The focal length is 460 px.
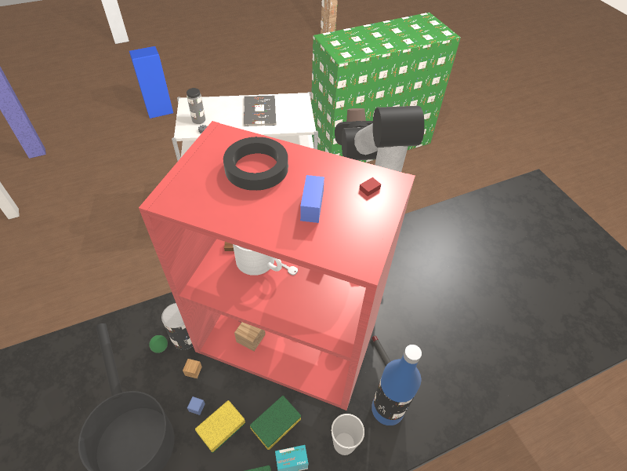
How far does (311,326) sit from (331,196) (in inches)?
10.89

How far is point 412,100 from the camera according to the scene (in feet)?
8.980

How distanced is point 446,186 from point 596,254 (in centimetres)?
152.8

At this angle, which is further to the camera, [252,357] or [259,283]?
[252,357]

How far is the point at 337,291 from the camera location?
0.946 metres

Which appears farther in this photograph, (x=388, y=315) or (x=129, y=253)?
(x=129, y=253)

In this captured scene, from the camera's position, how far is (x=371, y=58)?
2385 mm

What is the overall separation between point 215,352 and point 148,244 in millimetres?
1549

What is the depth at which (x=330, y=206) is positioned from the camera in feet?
2.450

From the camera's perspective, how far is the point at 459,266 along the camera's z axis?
1.330m

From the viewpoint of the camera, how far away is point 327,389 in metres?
1.076

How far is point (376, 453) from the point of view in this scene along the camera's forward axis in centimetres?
100.6

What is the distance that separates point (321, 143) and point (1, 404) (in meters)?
2.200

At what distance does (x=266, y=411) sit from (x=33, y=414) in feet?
1.725

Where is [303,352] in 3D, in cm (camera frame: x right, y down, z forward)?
(-2.4, 28.8, 113.3)

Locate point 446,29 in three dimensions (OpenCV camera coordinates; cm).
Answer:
(74.3, -115.1, 257.6)

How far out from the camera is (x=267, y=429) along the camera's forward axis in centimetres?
100.8

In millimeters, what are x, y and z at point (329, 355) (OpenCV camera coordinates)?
(39, 295, 1129)

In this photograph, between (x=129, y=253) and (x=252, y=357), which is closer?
(x=252, y=357)

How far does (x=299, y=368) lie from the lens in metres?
1.107

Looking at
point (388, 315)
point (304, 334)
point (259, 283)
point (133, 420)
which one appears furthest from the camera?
point (388, 315)

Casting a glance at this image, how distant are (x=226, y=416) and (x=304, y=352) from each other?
0.767ft

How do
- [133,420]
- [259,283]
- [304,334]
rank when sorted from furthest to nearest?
[133,420], [259,283], [304,334]
